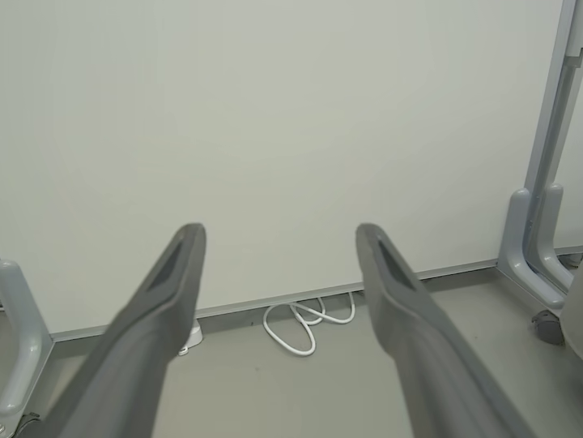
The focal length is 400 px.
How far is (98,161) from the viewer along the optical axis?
607mm

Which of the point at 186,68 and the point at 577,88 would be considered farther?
the point at 577,88

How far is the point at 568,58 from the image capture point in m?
0.676

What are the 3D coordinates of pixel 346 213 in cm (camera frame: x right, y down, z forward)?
(10.3, -1.1, 73.1)

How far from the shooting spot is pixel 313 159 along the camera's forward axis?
2.194 feet

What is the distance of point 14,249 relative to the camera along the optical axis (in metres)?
0.647

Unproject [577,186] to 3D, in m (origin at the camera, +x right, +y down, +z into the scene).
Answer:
(0.599, -0.067, 0.808)

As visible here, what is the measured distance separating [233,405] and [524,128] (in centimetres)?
71.7

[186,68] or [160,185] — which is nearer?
[186,68]

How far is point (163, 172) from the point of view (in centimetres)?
63.2

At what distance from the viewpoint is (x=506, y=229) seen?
32.32 inches

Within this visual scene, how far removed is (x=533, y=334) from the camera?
76.3 cm

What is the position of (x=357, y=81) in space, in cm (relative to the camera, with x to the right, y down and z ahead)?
(10.6, -22.0, 62.2)

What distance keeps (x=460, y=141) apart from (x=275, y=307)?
1.664ft

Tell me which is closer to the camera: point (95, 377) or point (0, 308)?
point (95, 377)

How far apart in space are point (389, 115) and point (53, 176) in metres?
0.546

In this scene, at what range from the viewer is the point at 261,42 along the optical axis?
57.1 cm

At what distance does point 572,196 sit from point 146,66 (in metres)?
0.858

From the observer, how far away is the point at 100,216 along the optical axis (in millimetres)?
648

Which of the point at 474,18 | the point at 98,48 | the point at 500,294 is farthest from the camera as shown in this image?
the point at 500,294

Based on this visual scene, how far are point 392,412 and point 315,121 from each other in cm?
48.8

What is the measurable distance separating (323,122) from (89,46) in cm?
35.8

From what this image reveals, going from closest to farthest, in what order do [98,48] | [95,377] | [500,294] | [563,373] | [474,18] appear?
[95,377] < [98,48] < [474,18] < [563,373] < [500,294]
